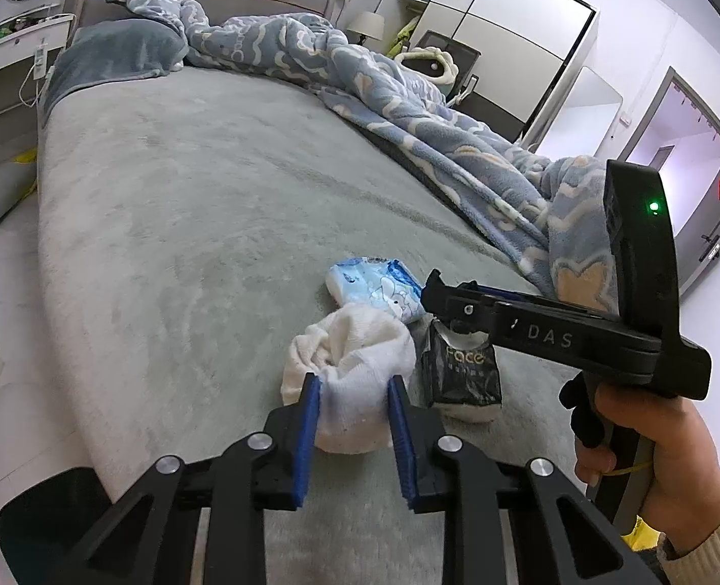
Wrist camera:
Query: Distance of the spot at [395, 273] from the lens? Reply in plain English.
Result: Close to 24.5cm.
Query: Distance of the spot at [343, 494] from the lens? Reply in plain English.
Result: Close to 13.2cm.
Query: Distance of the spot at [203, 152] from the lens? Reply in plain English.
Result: Close to 30.3cm.
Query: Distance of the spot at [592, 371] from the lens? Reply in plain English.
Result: Close to 9.8cm.
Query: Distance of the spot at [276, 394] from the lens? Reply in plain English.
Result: Close to 15.9cm.
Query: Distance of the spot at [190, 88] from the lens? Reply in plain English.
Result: Close to 47.2cm.
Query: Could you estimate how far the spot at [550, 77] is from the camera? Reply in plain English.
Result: Estimated at 136.5cm.
